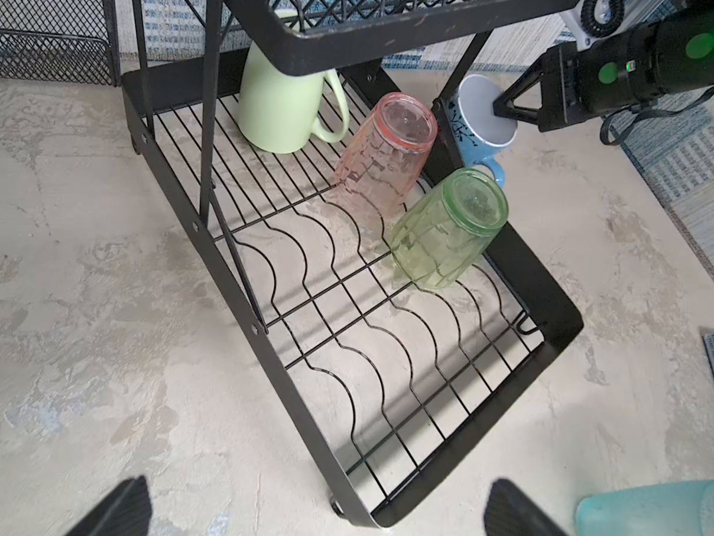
The z-distance from the camera to the light blue mug at column 477, row 135 is 16.8 in.
The distance between the lens and point column 147, row 243 is 13.8 in.
Point column 629, row 469 lies at roughly 17.2 in from the camera.
Point column 71, row 299 lies at roughly 12.1 in from the camera.
In this image, the depth of point column 190, row 440 is roughly 11.6 in.
The scene depth at point column 18, row 132 is 13.9 in.
The camera sees point column 90, row 412 at a depth of 11.0 in.
In the real scene, point column 71, row 299 and the light blue mug at column 477, row 135 are separated by 16.0 in, point to point.
